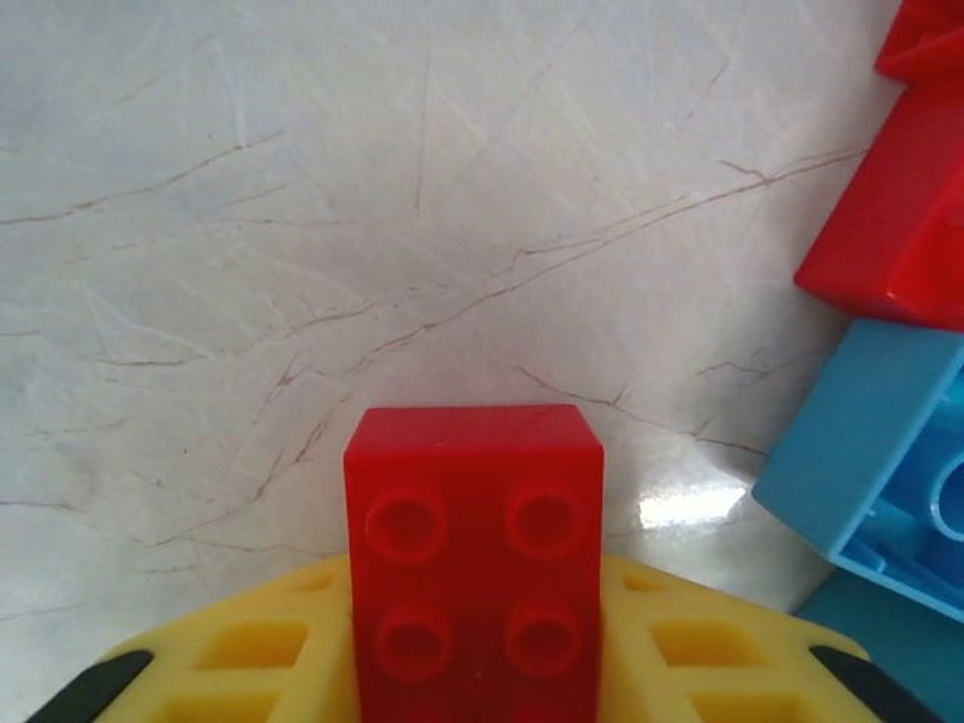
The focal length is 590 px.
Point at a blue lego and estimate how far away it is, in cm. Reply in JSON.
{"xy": [865, 473], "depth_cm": 7.2}
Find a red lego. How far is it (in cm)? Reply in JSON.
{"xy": [476, 503], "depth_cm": 7.1}
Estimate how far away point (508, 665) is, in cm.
7.4
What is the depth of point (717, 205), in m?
0.086
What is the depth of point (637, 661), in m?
0.060
